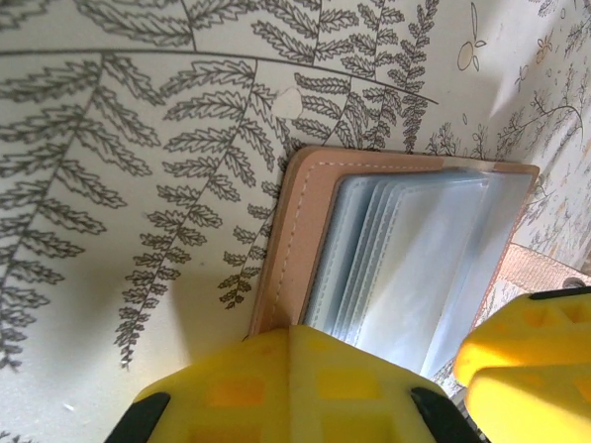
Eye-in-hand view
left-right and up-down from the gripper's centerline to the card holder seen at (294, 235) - Right: 0 centimetres / up: 3 centimetres
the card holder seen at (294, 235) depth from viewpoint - 8 centimetres
